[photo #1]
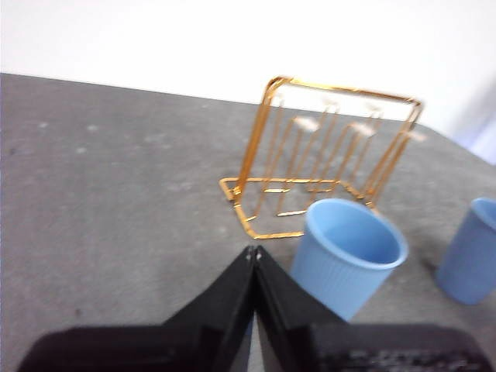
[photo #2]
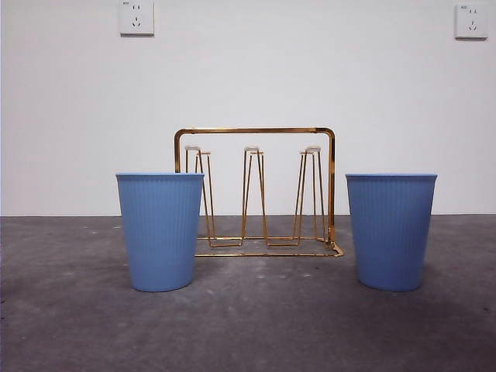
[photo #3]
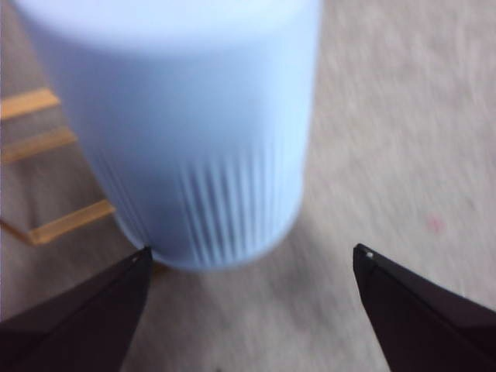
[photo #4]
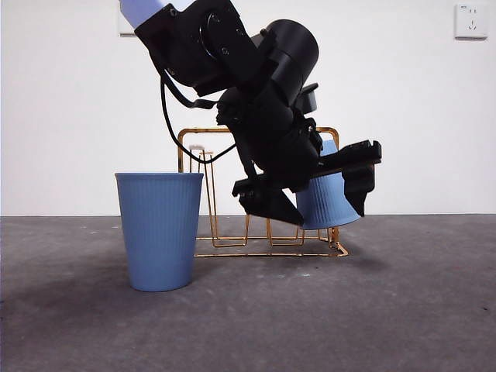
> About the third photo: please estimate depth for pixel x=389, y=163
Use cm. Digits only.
25.9
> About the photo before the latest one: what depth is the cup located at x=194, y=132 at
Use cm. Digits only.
9.3
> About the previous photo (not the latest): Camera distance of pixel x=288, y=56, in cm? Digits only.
10.4
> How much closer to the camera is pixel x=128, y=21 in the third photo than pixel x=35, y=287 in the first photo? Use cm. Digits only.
21.6
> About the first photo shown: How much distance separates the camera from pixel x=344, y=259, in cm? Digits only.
25.4
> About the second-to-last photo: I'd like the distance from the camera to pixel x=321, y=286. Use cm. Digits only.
20.1
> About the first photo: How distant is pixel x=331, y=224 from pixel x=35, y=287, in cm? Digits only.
25.7
